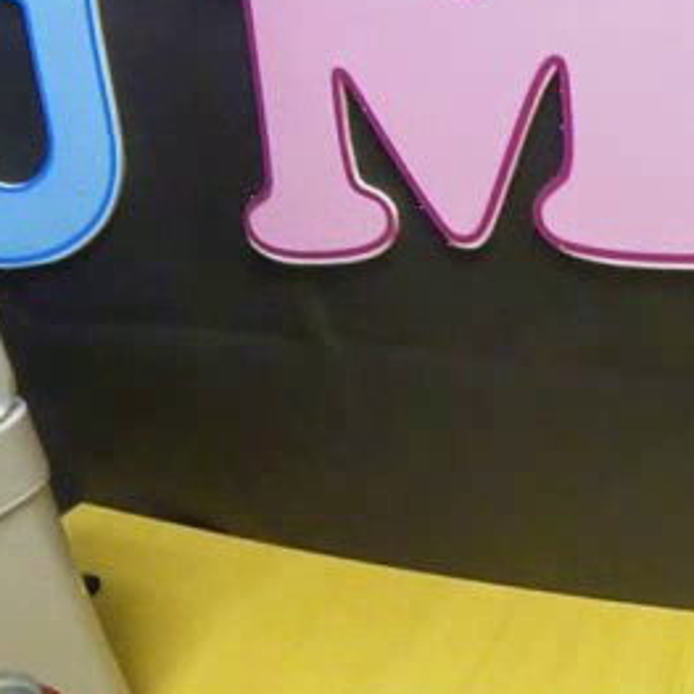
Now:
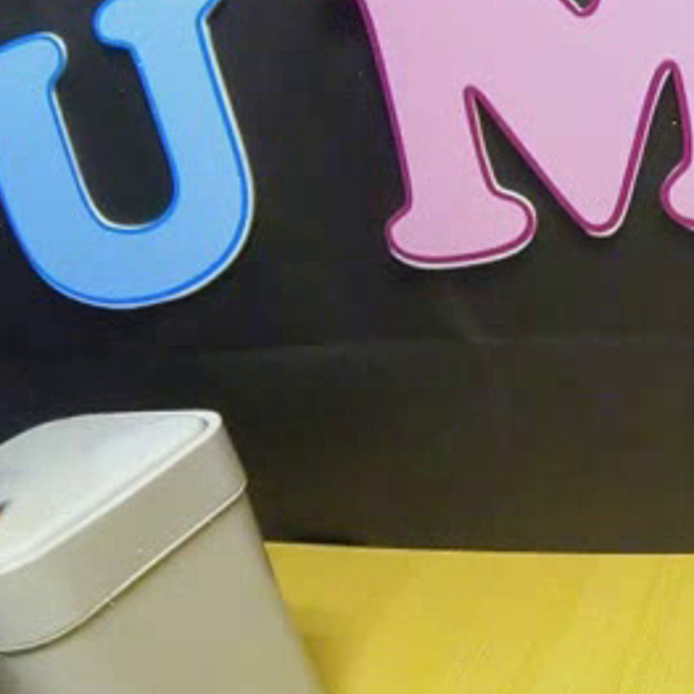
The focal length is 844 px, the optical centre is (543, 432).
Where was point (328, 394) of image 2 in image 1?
[184, 381]
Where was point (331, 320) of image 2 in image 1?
[190, 304]
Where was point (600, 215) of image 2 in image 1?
[465, 224]
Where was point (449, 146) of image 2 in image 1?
[313, 131]
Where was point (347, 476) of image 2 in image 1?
[202, 464]
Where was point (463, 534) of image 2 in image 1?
[313, 541]
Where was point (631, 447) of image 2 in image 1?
[485, 477]
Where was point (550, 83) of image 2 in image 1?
[423, 70]
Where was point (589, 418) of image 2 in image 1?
[442, 441]
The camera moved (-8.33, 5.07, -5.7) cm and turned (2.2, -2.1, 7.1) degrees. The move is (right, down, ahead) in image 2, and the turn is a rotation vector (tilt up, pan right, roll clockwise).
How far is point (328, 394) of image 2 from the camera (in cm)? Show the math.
Match in image 1: (184, 381)
Lens distortion: too large to triangulate
Estimated depth: about 70.0 cm
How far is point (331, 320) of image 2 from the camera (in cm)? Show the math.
Match in image 1: (190, 304)
Lens distortion: too large to triangulate
Estimated depth: about 65.6 cm
